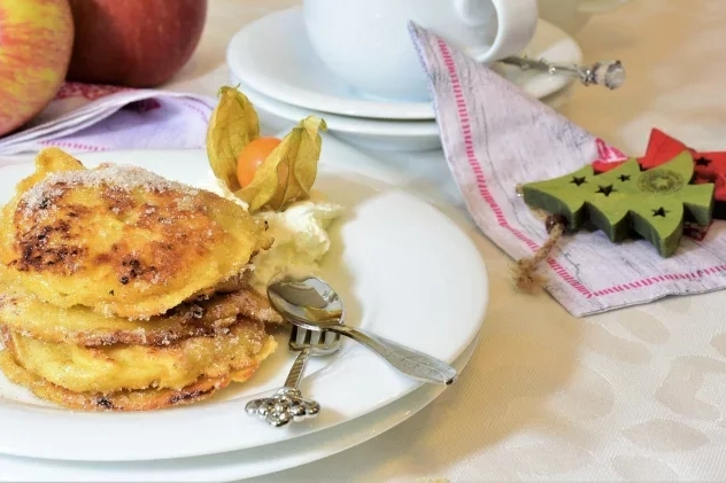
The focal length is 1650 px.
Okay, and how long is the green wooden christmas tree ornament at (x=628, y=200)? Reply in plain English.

Around 69 millimetres long.

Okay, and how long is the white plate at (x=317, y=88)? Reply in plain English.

Around 148 millimetres long.

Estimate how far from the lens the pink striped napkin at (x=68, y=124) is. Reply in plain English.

Estimated at 691 millimetres.

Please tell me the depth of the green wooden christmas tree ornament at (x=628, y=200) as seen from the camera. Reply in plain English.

600 millimetres or so.

